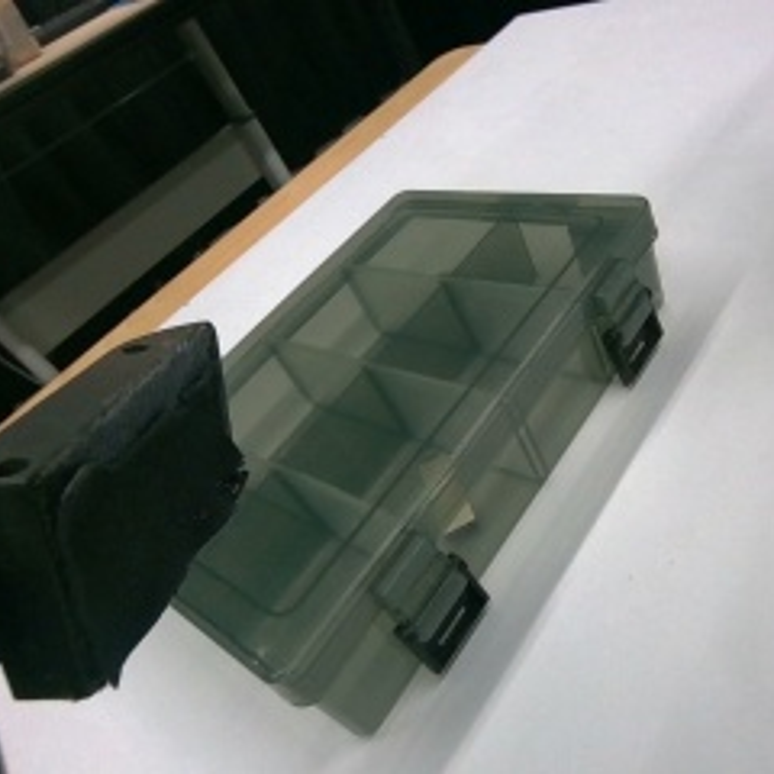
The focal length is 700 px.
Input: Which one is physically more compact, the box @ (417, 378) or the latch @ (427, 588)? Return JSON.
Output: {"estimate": "latch"}
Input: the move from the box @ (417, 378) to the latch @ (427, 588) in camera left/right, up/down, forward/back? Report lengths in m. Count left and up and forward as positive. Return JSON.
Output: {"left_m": -0.007, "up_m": -0.056, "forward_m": -0.046}
